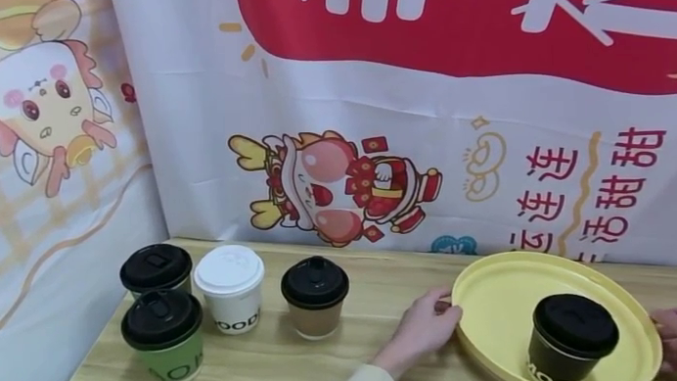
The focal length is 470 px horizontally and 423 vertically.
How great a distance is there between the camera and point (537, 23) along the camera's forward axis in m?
0.587

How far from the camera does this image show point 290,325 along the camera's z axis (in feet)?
2.261

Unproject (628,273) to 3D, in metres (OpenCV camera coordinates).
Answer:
(0.484, 0.154, 0.788)

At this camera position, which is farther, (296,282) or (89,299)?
(89,299)

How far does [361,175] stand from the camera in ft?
2.456

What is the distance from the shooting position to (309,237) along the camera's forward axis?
34.14 inches

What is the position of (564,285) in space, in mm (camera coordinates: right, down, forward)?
(330, 153, 689)

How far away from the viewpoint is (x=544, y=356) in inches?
22.32

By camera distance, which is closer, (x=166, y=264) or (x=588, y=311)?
(x=588, y=311)

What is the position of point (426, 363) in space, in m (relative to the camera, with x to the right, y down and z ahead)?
(0.117, 0.253, 0.634)

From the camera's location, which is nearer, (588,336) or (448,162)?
(588,336)

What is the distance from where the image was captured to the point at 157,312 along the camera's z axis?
559 millimetres

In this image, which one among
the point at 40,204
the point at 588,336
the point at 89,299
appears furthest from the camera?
the point at 89,299

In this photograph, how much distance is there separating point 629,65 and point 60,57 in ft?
2.391

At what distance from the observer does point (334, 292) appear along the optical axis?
612 mm

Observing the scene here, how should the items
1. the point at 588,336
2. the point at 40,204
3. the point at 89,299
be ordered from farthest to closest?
the point at 89,299, the point at 40,204, the point at 588,336

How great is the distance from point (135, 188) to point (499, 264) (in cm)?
58.9

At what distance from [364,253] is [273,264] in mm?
157

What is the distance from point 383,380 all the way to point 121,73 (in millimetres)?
597

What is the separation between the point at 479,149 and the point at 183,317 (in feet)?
1.587

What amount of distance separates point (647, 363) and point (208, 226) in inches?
27.06

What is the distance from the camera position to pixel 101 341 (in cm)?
65.5

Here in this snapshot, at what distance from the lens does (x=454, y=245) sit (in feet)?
2.737
